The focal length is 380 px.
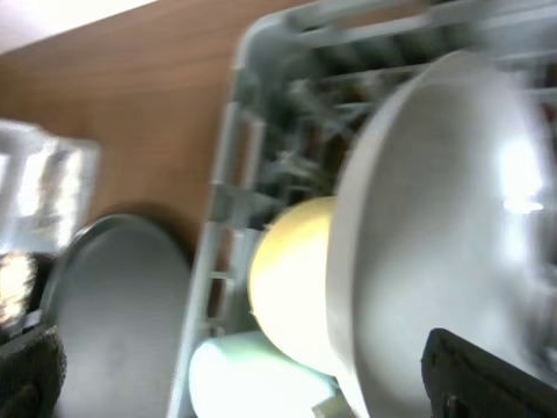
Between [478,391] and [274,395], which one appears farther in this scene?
[274,395]

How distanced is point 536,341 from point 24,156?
0.856m

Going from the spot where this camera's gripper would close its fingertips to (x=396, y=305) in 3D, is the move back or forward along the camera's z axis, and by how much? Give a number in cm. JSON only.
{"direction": "forward", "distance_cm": 8.5}

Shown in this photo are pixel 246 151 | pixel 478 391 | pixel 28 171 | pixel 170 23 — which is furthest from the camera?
pixel 28 171

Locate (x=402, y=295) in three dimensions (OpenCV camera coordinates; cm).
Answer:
(5.7, 4.0, 18.2)

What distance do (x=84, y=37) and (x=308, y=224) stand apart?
2.243ft

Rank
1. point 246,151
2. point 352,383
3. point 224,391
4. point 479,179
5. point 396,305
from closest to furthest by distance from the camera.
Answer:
point 352,383, point 396,305, point 479,179, point 224,391, point 246,151

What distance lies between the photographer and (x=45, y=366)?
3.22 inches

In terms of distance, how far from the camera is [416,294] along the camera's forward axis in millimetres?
190

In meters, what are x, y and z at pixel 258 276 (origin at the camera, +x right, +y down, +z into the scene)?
(-0.014, 0.044, 0.246)

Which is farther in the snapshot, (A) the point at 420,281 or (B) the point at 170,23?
(B) the point at 170,23

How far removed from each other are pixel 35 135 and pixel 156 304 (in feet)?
1.050

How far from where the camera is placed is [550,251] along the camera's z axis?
9.61 inches

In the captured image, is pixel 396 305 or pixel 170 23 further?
pixel 170 23

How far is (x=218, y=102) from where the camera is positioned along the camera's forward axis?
0.452m

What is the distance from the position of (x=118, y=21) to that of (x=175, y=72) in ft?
0.710

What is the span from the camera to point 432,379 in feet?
0.313

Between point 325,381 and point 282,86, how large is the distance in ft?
0.800

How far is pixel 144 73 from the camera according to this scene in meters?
0.548

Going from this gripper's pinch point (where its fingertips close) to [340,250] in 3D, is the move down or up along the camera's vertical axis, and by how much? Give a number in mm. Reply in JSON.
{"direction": "up", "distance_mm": 21}

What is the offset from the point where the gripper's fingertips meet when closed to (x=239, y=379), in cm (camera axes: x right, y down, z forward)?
(-1.6, 7.5, 14.6)

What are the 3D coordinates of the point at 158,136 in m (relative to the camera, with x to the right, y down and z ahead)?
(-0.165, -0.100, 0.502)

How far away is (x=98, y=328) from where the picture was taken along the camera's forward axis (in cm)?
49.2

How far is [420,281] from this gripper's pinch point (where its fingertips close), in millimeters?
125

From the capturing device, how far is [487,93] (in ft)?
0.621

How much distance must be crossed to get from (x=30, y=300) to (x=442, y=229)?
65.2 cm

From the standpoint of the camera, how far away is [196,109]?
1.546 feet
